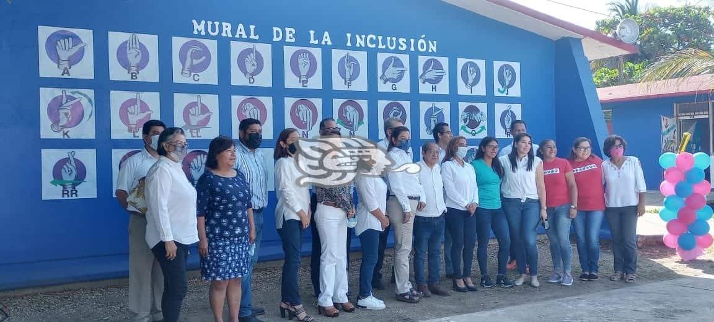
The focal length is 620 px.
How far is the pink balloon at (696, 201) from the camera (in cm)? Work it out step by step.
Endpoints: (685, 201), (706, 201)
True size ≈ 26.5 cm
Size in pixels = 706 - 685 = 21 px
Depth = focal length · true size / size in pixels = 620 · 26.5 / 21 = 782.4 cm
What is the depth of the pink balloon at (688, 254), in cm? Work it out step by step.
Endpoints: (676, 253), (704, 253)
True size ≈ 34.5 cm
Size in pixels = 704 - 676 = 28 px
Depth = focal length · true size / size in pixels = 620 · 34.5 / 28 = 763.9 cm
